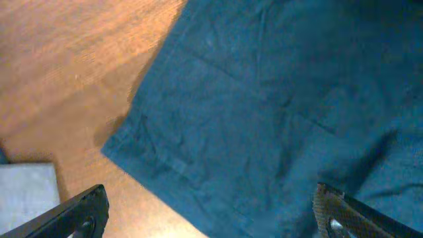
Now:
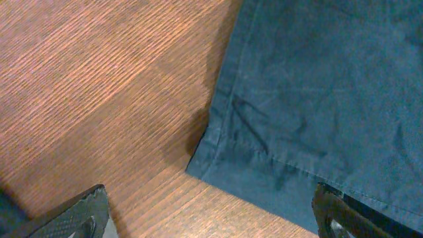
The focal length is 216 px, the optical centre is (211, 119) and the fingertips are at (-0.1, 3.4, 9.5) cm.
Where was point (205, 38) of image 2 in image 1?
[134, 69]
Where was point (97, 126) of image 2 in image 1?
[58, 111]
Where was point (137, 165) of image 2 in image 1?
[77, 141]
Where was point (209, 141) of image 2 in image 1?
[116, 136]
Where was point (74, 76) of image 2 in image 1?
[49, 76]
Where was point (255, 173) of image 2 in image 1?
[142, 163]
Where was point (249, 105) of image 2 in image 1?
[149, 120]
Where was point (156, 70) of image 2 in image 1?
[100, 83]
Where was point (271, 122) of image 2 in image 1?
[162, 134]
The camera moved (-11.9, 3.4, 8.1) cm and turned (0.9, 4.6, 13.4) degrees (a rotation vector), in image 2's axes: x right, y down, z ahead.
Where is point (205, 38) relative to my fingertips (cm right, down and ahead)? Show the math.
In image 1: (134, 69)
Lens distortion: small
With the camera's turn undone = (134, 69) rotated by (-0.9, -4.6, -13.4) degrees = (105, 93)
Shift in x = 105 − 205 = -100 px
Pixels from centre = 105 − 211 = -106 px
Depth = (focal length × move right − pixels from centre × move ahead) ÷ shift = (216 × (-11.9) − (-106) × 8.1) ÷ (-100) = (-2570.4 − (-858.6)) ÷ (-100) = -1711.8 ÷ (-100) = 17.1 cm
Right of the camera = (x − centre x) × depth ÷ focal length = (205 − 211) × 17.1 ÷ 216 = -0.5 cm
Down from the camera = (y − centre y) × depth ÷ focal length = (38 − 119) × 17.1 ÷ 216 = -6.4 cm
From the fingertips = (right, down, depth) − fingertips = (-0.5, -6.4, 17.1) − (-0.1, 3.4, 9.5) = (-0.4, -9.8, 7.6) cm
If I closed now, would that point be between the fingertips? no
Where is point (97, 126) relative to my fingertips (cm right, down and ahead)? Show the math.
In image 1: (58, 111)
Lens distortion: small
With the camera's turn undone = (58, 111) rotated by (-0.9, -4.6, -13.4) degrees = (33, 154)
Shift in x = 33 − 97 = -64 px
Pixels from centre = 33 − 211 = -178 px
Depth = (focal length × move right − pixels from centre × move ahead) ÷ shift = (216 × (-11.9) − (-178) × 8.1) ÷ (-64) = (-2570.4 − (-1441.8)) ÷ (-64) = -1128.6 ÷ (-64) = 17.6 cm
Right of the camera ≈ -9.4 cm
Down from the camera ≈ 0.6 cm
From the fingertips = (right, down, depth) − fingertips = (-9.4, 0.6, 17.6) − (-0.1, 3.4, 9.5) = (-9.3, -2.8, 8.1) cm
If I closed now, would that point be between the fingertips? no
